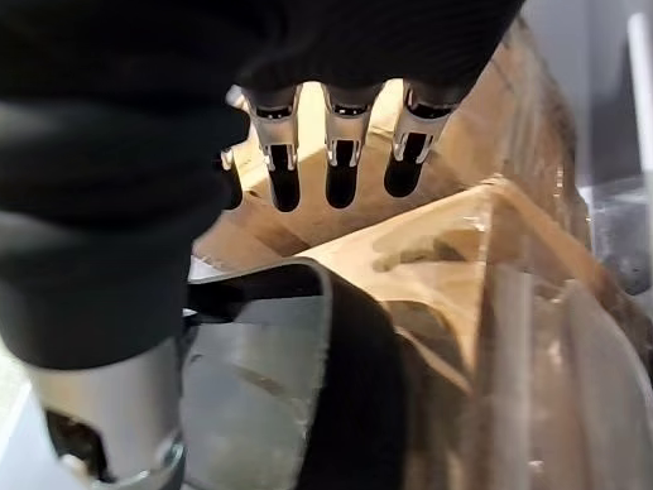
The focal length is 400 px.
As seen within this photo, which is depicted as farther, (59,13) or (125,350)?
(125,350)

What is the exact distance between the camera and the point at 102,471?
7.0 centimetres

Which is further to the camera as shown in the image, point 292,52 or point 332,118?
point 332,118

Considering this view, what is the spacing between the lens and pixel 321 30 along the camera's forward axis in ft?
0.223

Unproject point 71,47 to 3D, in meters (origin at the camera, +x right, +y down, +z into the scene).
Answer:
(-0.026, -0.020, 0.042)

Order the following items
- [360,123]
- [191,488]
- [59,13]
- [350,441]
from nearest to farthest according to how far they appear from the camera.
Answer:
[59,13] < [350,441] < [360,123] < [191,488]

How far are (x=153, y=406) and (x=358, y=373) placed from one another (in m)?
0.066

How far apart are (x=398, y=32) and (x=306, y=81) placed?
0.021 meters

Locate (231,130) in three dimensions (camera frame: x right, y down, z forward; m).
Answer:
(-0.014, -0.017, 0.061)

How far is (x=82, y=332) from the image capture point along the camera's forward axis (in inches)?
2.24

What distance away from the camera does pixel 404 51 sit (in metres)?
0.077

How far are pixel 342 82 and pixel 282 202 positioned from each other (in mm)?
88

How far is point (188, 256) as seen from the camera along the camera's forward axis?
0.063 meters

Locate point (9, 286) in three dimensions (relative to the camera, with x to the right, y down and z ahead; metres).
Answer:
(-0.040, 0.005, 0.050)

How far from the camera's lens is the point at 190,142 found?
0.177 feet

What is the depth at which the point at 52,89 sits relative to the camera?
0.140 feet

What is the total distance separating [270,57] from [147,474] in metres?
0.079

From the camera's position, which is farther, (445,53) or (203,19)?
(445,53)

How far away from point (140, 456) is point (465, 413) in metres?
0.104

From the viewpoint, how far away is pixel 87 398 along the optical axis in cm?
6.2

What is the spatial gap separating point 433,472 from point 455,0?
128 millimetres

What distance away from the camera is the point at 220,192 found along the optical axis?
63 millimetres

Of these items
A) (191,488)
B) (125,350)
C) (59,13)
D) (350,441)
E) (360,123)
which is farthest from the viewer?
(191,488)
